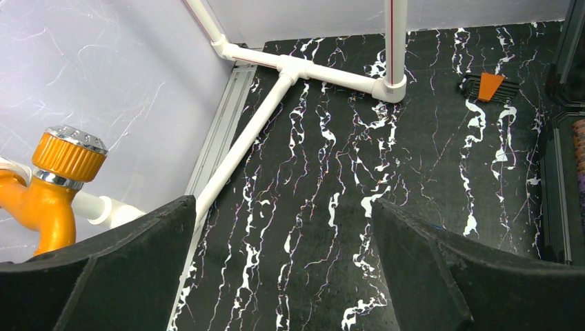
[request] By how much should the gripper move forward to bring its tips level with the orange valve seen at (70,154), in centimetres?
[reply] The gripper's remaining advance to be level with the orange valve seen at (70,154) is 4.3 centimetres.
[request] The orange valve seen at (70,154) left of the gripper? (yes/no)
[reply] Yes.
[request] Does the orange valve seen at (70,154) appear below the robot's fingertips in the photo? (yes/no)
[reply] No.
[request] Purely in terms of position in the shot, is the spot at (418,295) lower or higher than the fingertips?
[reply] The spot at (418,295) is lower in the shot.
